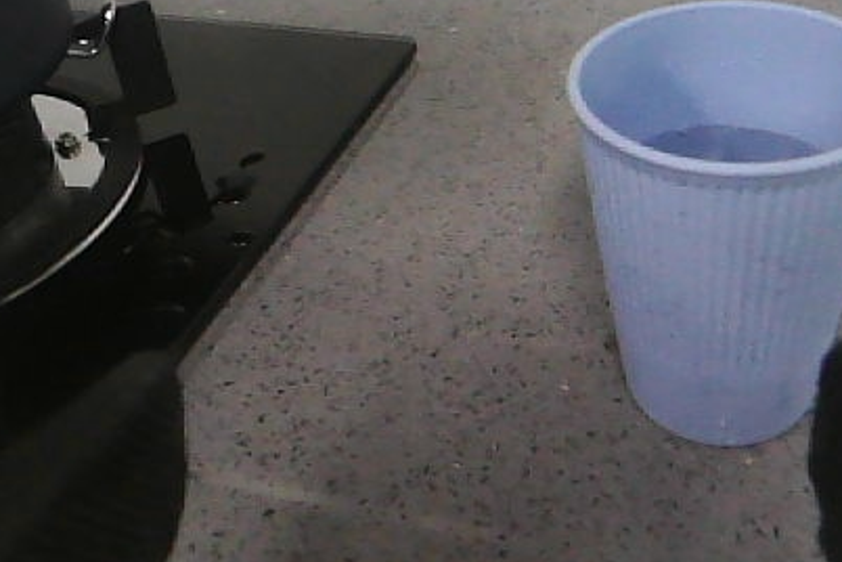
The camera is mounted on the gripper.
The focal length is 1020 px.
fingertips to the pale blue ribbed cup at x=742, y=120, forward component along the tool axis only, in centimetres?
18.4
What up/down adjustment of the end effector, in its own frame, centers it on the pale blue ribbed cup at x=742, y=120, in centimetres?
down: 2.9
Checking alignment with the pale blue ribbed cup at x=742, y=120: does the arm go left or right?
right
